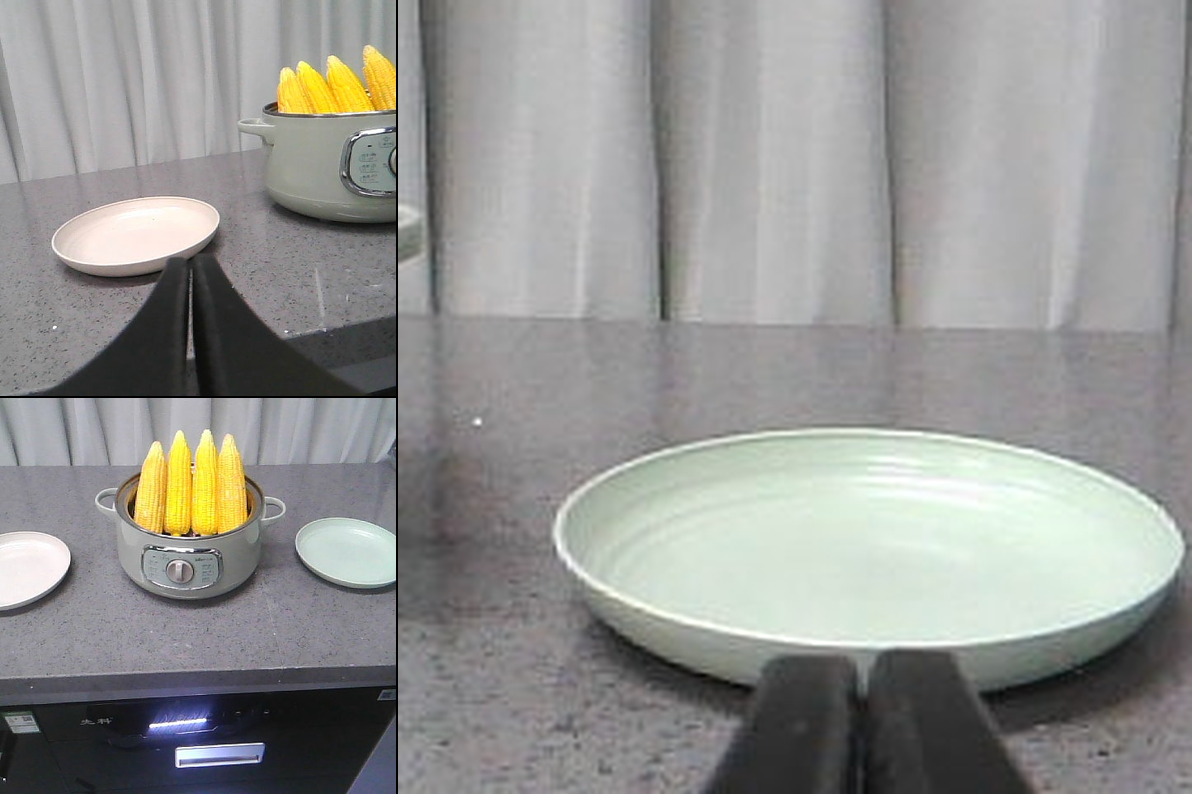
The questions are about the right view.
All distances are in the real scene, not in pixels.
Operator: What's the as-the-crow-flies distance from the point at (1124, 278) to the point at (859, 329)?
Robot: ~5.9 in
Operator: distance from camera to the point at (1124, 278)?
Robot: Estimated at 37.1 in.
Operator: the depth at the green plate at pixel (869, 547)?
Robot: 23.0 in.
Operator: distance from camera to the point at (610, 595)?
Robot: Roughly 19.2 in.
